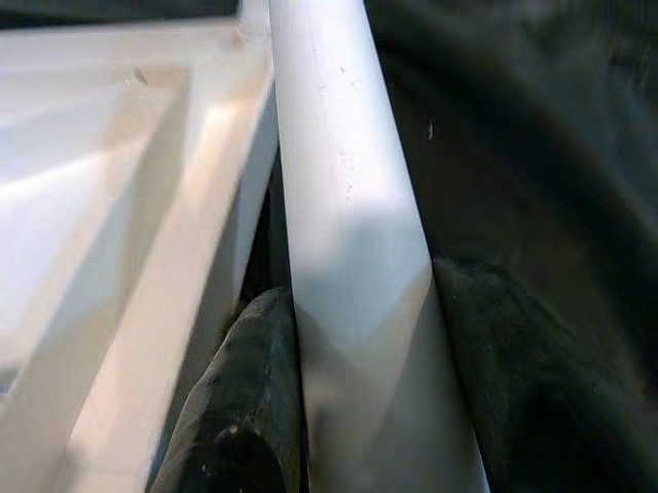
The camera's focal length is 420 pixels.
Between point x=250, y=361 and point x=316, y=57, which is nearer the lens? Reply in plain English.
Looks like point x=250, y=361.
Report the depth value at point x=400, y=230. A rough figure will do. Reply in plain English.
10 cm or so.
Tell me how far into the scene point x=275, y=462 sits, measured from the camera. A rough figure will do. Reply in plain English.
6 cm, roughly.
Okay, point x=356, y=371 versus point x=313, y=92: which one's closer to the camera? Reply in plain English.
Point x=356, y=371 is nearer the lens.
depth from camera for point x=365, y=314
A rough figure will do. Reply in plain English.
That's 8 cm.
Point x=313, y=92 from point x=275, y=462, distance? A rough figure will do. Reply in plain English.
~9 cm
